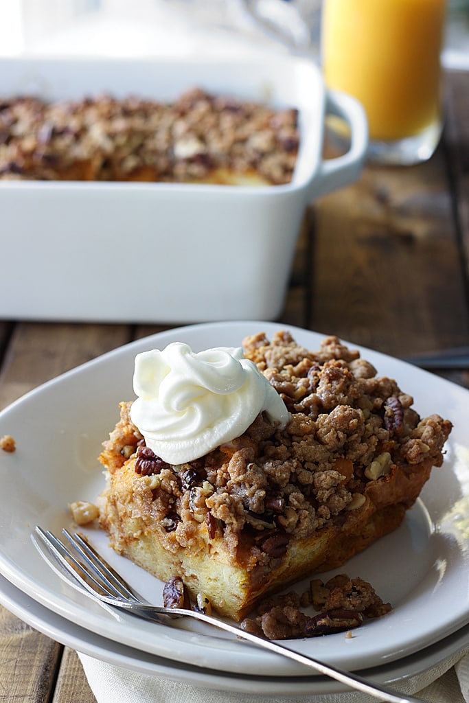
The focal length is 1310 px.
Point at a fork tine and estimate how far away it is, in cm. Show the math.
Pixel: (99, 566)
Endpoints: (63, 528), (135, 601)
Span in pixels = √((135 − 63)² + (601 − 528)²) = 103 px
True span ≈ 3.1 cm
Distance = focal length × true span / span in pixels = 1310 × 3.1 / 103 = 39.4 cm
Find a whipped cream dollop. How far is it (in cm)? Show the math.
Pixel: (199, 399)
Endpoints: (131, 406), (277, 393)
Span in pixels = √((277 − 131)² + (406 − 393)²) = 147 px
True span ≈ 4.3 cm
Distance = focal length × true span / span in pixels = 1310 × 4.3 / 147 = 38.3 cm
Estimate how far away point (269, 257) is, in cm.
53.0
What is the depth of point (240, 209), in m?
0.515
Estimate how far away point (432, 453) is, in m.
0.412
